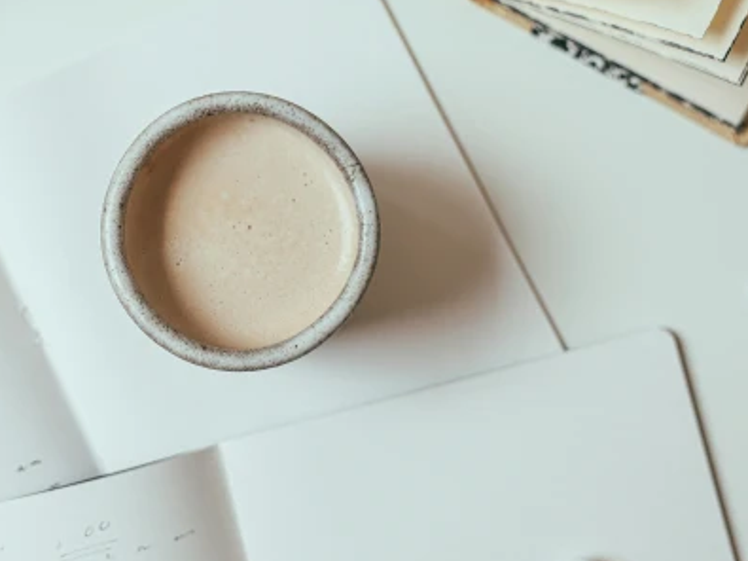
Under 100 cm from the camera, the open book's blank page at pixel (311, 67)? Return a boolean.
True

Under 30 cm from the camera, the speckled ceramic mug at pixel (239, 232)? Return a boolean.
False

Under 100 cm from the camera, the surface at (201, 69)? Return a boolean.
True

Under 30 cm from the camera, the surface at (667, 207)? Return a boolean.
False

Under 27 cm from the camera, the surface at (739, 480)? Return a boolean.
False

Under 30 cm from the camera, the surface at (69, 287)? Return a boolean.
False

